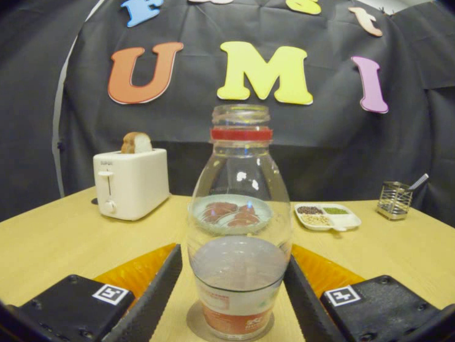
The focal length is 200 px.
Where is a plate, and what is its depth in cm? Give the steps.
Pixel: (217, 227)
Edge pixels: (191, 214), (272, 214)
Size in pixels = 272 - 191 = 81 px
True size ≈ 4.2 cm
Depth = focal length × true size / size in pixels = 200 × 4.2 / 81 = 10.4 cm
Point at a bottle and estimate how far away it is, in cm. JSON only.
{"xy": [240, 205], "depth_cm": 9.4}
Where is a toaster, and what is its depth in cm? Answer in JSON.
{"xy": [130, 174], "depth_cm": 38.0}
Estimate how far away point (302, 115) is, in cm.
64.8
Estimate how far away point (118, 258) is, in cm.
24.9
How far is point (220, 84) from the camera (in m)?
0.64
